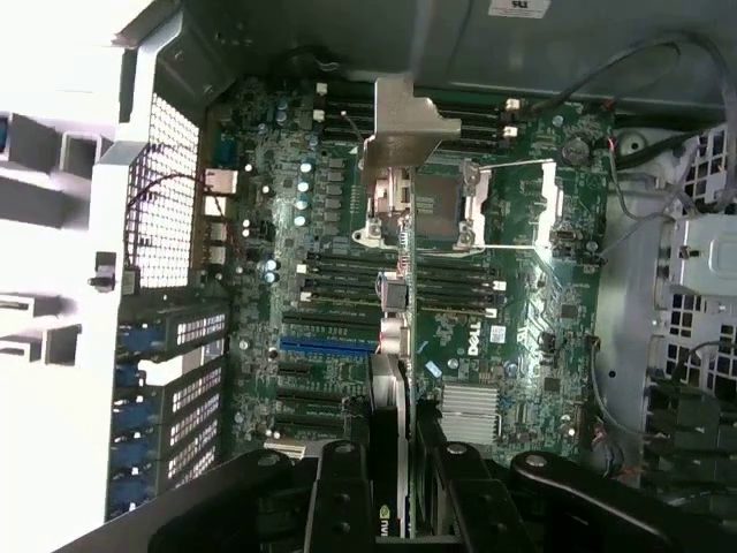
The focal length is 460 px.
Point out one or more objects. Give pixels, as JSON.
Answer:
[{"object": "gpu", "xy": [394, 335]}]

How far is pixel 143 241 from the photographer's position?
0.25 metres

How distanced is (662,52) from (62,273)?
18.35 inches

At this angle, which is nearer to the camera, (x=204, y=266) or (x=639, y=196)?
(x=204, y=266)

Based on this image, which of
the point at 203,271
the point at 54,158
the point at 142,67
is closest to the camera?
the point at 142,67

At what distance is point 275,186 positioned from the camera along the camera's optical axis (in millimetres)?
356

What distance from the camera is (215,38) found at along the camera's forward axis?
265 mm

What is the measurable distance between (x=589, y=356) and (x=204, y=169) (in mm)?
323

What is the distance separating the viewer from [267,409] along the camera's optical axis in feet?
1.18

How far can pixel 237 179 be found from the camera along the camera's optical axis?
1.082 feet

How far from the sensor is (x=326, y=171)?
1.161 ft

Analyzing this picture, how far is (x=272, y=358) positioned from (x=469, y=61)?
0.855 ft

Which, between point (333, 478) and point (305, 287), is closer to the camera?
point (333, 478)

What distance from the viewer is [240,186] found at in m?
0.35

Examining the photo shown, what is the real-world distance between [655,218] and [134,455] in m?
0.40

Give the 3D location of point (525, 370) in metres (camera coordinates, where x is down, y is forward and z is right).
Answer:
(0.069, 0.353, 0.124)

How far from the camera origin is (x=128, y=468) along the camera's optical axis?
0.803 feet

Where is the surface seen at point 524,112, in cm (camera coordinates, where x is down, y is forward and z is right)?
(-12.8, 34.0, 11.9)
